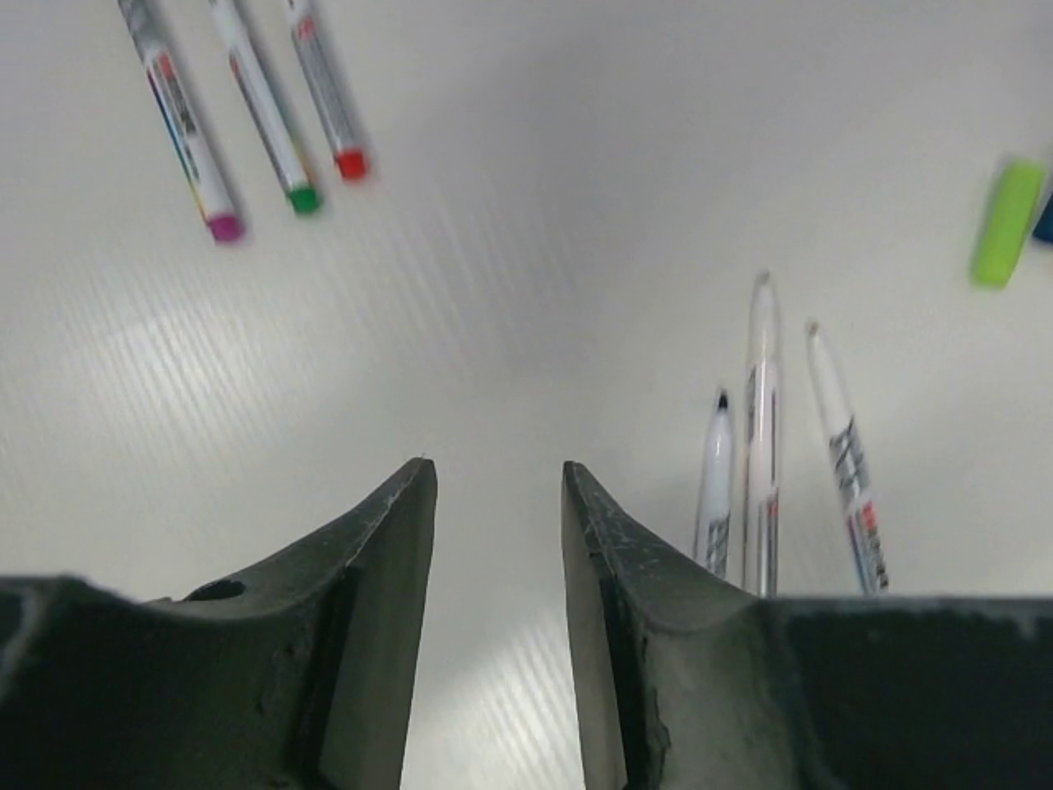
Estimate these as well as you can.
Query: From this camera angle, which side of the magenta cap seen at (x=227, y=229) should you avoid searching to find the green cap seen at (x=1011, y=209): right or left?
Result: Left.
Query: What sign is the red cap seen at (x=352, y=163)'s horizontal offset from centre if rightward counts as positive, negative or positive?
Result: Negative.
